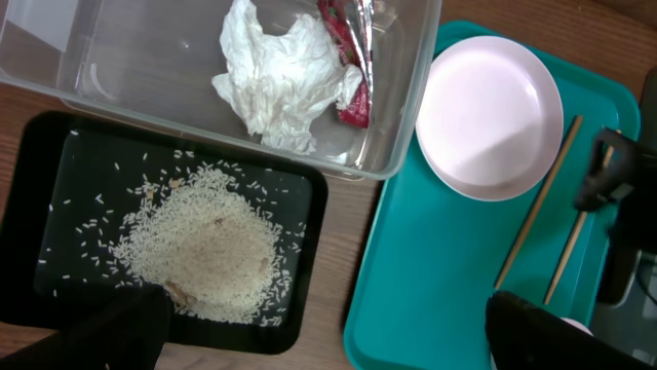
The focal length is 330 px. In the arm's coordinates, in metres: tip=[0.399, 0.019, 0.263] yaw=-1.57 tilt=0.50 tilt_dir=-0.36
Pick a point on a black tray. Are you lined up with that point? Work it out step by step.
Black tray: pixel (51, 181)
Where the gripper would land: (281, 219)
Error right in the image: about -0.219 m
Error up in the image: about 0.037 m
Image right, in the arm's axes = (cos(yaw), sin(yaw)) = (cos(-1.57), sin(-1.57)) = (0.001, -1.000)
Image up, in the arm's axes = (-sin(yaw), cos(yaw)) = (1.000, 0.001)
Move = error right * image right + error up * image up = -0.219 * (0.001, -1.000) + 0.037 * (1.000, 0.001) = (0.037, 0.219) m
Target = tip + move = (0.399, 0.019) + (0.037, 0.219) = (0.436, 0.238) m
Length of the move = sqrt(0.037^2 + 0.219^2) = 0.222 m
Lined up (within 0.02 m)? 0.222 >= 0.02, so no
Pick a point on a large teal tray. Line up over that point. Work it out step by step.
Large teal tray: pixel (443, 234)
Where the gripper would land: (281, 219)
Error right in the image: about 0.189 m
Error up in the image: about -0.020 m
Image right, in the arm's axes = (cos(yaw), sin(yaw)) = (cos(-1.57), sin(-1.57)) = (0.001, -1.000)
Image up, in the arm's axes = (-sin(yaw), cos(yaw)) = (1.000, 0.001)
Move = error right * image right + error up * image up = 0.189 * (0.001, -1.000) + (-0.020) * (1.000, 0.001) = (-0.020, -0.189) m
Target = tip + move = (0.399, 0.019) + (-0.020, -0.189) = (0.379, -0.170) m
Length of the move = sqrt((-0.020)^2 + (-0.189)^2) = 0.190 m
Lined up already (within 0.02 m)? 0.190 >= 0.02, so no
